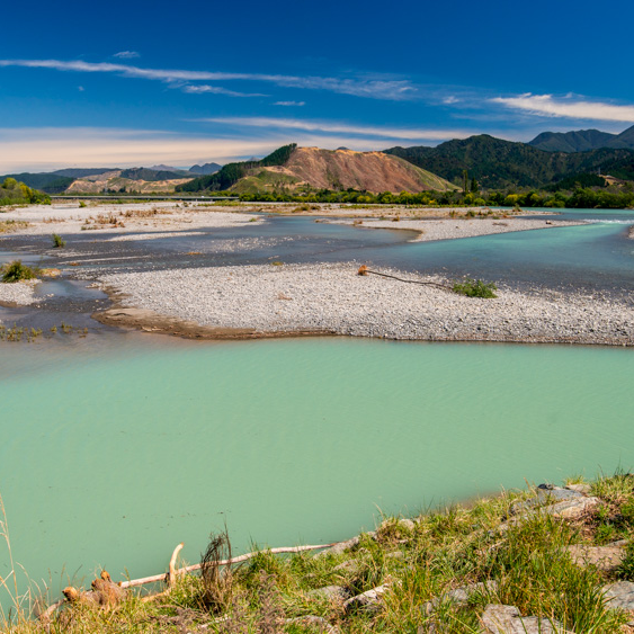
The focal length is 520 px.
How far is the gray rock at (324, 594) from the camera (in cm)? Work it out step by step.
Endpoints: (305, 594), (348, 592)
Physical size: about 33.2 cm
Size in pixels = sqrt((348 - 305)^2 + (594 - 592)^2) = 43 px
Depth = focal length * physical size / size in pixels = 520 * 33.2 / 43 = 401.5 cm
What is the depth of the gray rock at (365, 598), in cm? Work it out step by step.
Endpoints: (344, 607), (390, 588)
Physical size: about 35.9 cm
Size in pixels = sqrt((390 - 344)^2 + (607 - 588)^2) = 50 px
Depth = focal length * physical size / size in pixels = 520 * 35.9 / 50 = 373.4 cm
